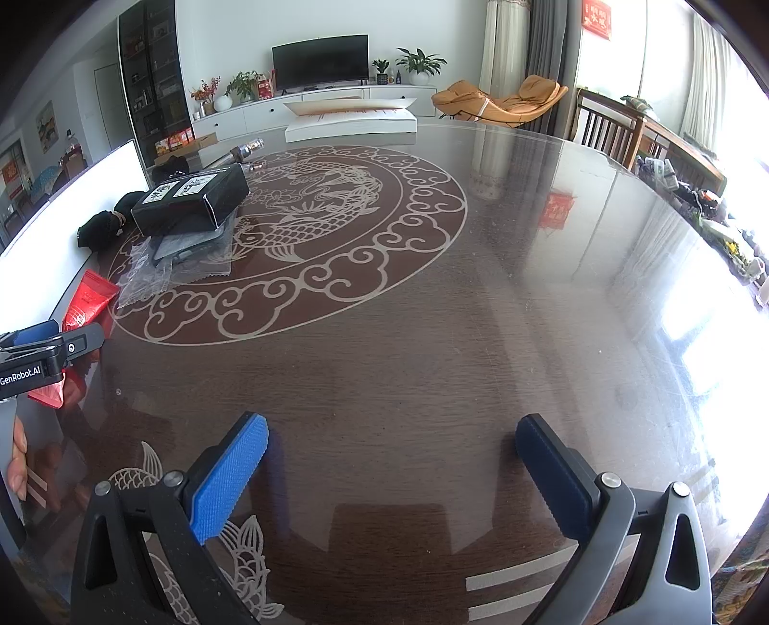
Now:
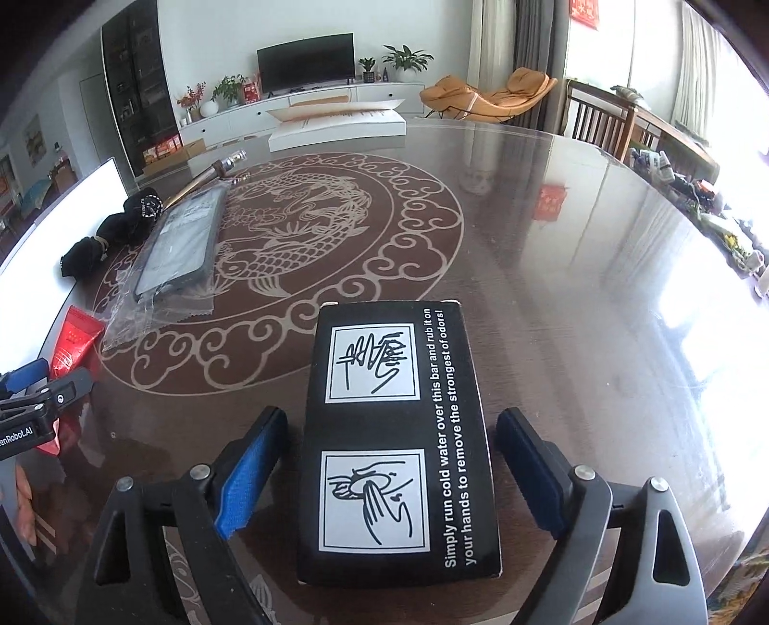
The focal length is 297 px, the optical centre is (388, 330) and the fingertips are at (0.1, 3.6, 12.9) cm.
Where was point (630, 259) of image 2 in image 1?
[636, 267]
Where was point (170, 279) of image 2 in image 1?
[190, 246]
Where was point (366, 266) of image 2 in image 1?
[376, 239]
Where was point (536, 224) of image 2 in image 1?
[542, 232]
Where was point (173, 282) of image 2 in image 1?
[192, 249]
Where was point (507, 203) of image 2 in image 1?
[514, 196]
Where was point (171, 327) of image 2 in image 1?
[188, 287]
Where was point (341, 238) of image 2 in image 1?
[353, 215]
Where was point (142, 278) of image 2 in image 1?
[161, 245]
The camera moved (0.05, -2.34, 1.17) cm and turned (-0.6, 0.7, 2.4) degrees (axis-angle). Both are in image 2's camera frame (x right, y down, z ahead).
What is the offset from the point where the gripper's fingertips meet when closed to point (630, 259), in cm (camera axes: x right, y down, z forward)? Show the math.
Same point in image 1: (636, 267)
Lens distortion: too large to triangulate
Depth by eye ≈ 19.6 cm
Right of the camera ≈ 22.0 cm
Down from the camera ≈ -6.4 cm
Offset = (right, down, depth) - fingertips = (22.0, -6.4, 19.6) - (0.1, 3.6, 12.9) = (21.9, -10.0, 6.7) cm
Would the fingertips close on that exact spot? no
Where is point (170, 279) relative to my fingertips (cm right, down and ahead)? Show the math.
Same point in image 1: (190, 246)
Lens distortion: too large to triangulate
Depth by eye ≈ 17.2 cm
Right of the camera ≈ -16.0 cm
Down from the camera ≈ -3.7 cm
Offset = (right, down, depth) - fingertips = (-16.0, -3.7, 17.2) - (0.1, 3.6, 12.9) = (-16.1, -7.3, 4.3) cm
Would the fingertips close on that exact spot? no
